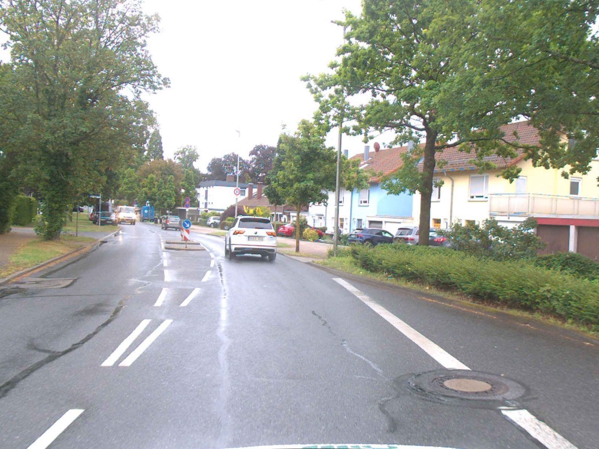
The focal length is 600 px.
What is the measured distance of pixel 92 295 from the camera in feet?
40.7

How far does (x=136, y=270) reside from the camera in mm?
17864

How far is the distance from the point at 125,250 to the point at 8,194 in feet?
37.8

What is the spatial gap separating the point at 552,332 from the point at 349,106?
555 inches

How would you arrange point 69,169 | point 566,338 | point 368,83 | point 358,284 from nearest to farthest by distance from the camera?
point 566,338 < point 358,284 < point 368,83 < point 69,169

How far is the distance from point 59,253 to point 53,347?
17.0 meters

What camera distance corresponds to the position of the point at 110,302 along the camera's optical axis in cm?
1121

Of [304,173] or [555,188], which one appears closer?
[304,173]

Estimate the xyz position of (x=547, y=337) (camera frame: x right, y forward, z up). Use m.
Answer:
(3.39, 8.16, -1.47)

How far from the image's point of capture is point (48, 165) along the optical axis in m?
26.1

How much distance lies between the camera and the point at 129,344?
753 cm

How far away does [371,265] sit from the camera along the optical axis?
17.0 m

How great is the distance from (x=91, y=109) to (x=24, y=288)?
43.8 ft

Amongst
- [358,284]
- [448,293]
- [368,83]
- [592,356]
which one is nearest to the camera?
[592,356]

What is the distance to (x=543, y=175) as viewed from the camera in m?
35.2

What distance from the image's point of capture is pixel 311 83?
18.8m

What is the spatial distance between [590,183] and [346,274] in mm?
25548

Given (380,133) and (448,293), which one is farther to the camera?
(380,133)

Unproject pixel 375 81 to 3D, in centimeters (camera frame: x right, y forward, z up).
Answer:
(242, 1909, 432)

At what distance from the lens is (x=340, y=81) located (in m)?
18.5

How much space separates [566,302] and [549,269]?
709mm

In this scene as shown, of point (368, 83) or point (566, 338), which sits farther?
point (368, 83)

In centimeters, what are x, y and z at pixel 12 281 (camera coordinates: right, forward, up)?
(-677, 1447, -128)
